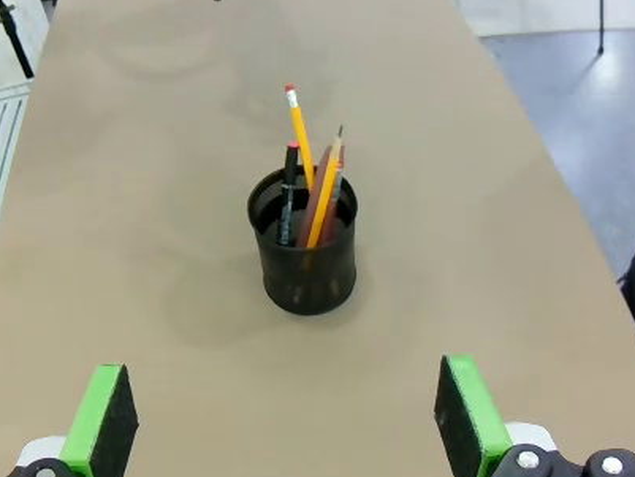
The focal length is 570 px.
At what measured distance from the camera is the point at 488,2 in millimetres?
2425

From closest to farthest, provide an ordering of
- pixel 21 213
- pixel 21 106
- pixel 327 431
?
pixel 327 431, pixel 21 213, pixel 21 106

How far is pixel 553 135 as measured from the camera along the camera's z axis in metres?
1.91

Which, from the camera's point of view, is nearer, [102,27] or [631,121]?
[102,27]

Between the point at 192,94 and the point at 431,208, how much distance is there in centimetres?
31.8

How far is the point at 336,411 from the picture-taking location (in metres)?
0.43

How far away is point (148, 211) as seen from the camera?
56.2 cm

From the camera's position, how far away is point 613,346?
0.45 metres

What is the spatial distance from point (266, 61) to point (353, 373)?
41.8 cm

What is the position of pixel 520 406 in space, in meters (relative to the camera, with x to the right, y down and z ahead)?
(0.161, 0.133, 0.426)

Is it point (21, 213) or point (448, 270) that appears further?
point (21, 213)

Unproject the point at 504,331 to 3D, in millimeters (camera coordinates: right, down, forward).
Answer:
(158, 79, 465)

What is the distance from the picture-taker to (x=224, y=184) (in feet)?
1.90

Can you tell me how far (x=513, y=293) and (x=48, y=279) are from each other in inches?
17.05

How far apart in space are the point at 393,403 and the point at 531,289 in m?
0.16

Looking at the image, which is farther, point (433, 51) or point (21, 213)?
point (433, 51)

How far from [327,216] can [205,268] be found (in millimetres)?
139

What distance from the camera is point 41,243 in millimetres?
543

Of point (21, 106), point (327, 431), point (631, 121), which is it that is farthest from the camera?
point (631, 121)

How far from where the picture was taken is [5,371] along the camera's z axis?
1.504 ft

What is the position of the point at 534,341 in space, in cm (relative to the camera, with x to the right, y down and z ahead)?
(18.3, 8.7, 45.8)

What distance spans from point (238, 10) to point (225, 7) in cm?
2.4

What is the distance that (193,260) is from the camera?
0.52m
